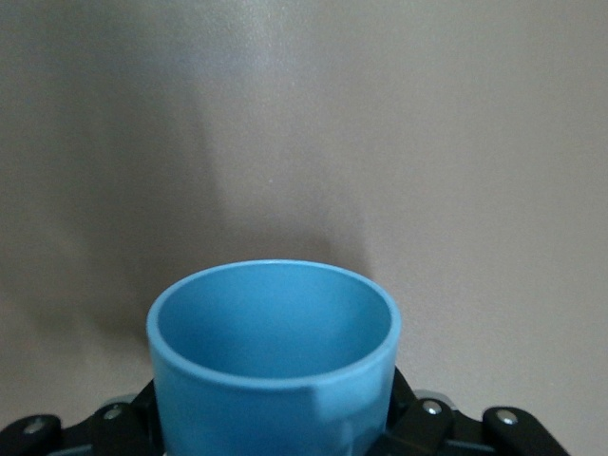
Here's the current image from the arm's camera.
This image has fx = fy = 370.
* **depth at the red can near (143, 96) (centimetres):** can't see any red can
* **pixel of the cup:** (274, 352)
